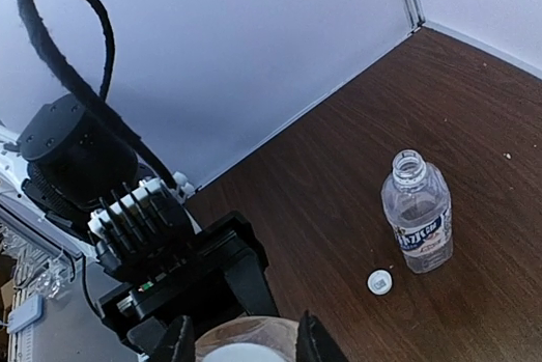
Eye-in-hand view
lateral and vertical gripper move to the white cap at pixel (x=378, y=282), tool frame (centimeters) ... 17 right, 23 down
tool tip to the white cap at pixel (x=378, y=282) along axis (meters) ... 0.24
